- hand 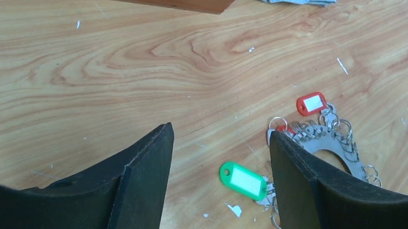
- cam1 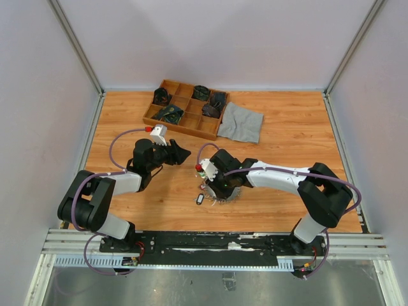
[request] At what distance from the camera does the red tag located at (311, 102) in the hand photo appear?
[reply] 32 centimeters
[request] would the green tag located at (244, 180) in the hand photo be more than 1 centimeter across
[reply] yes
